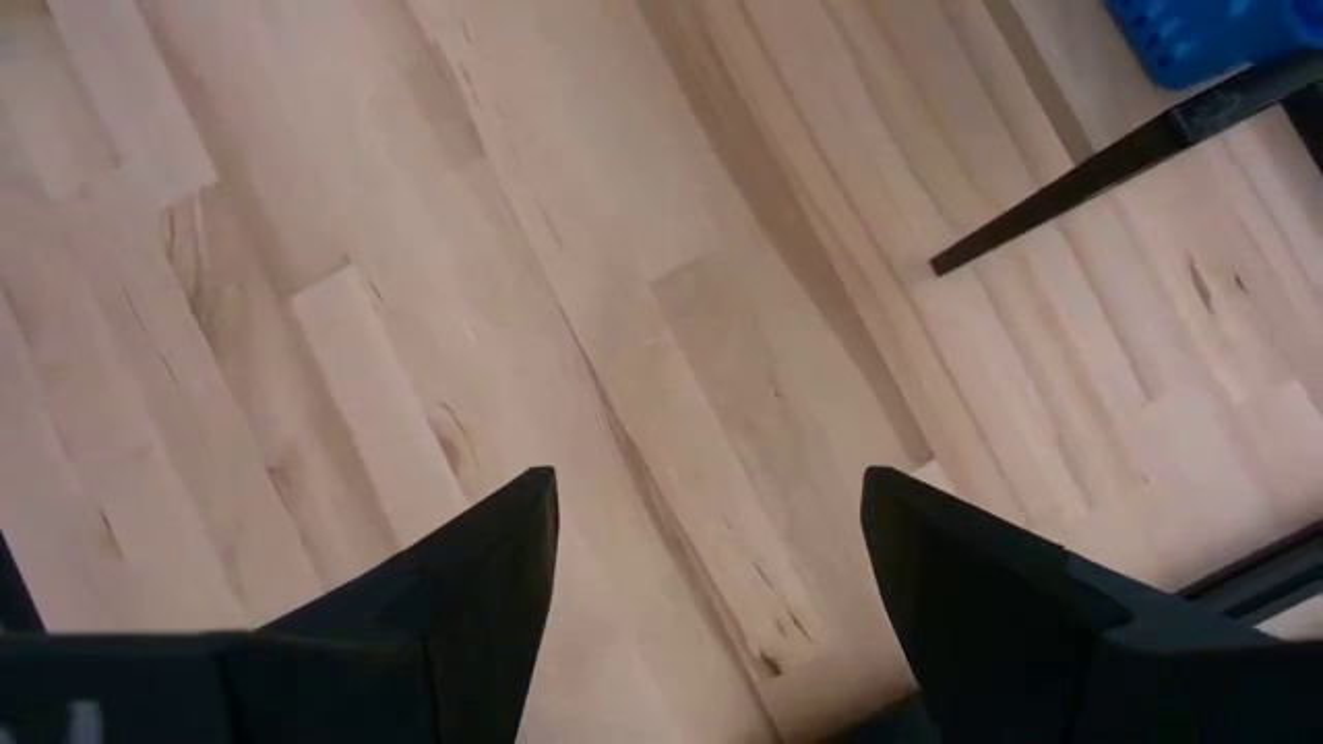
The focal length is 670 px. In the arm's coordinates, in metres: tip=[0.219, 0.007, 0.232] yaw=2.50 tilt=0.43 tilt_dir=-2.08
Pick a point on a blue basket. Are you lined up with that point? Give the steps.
Blue basket: pixel (1195, 38)
Going straight down, the gripper lands at: (706, 443)
Error right in the picture ≈ 0.140 m
Error up in the picture ≈ 0.121 m
Picture right, in the arm's axes = (cos(yaw), sin(yaw)) = (cos(2.50), sin(2.50)) = (-0.801, 0.598)
Picture up, in the arm's axes = (-sin(yaw), cos(yaw)) = (-0.598, -0.801)
Move = error right × picture right + error up × picture up = 0.140 × (-0.801, 0.598) + 0.121 × (-0.598, -0.801) = (-0.184, -0.013) m
Target = tip + move = (0.219, 0.007) + (-0.184, -0.013) = (0.035, -0.006) m
Length of the move = √((-0.184)² + (-0.013)²) = 0.184 m
Lined up (within 0.02 m)? 0.184 ≥ 0.02, so no
